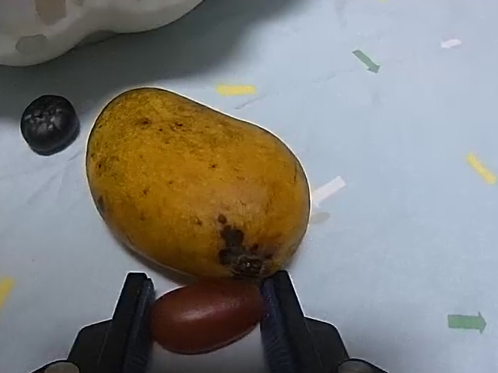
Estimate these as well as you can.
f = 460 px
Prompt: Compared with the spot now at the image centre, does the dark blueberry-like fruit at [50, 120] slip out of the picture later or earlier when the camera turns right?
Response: Earlier

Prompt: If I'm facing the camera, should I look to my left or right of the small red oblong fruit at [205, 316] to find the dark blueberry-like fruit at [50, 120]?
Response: Right

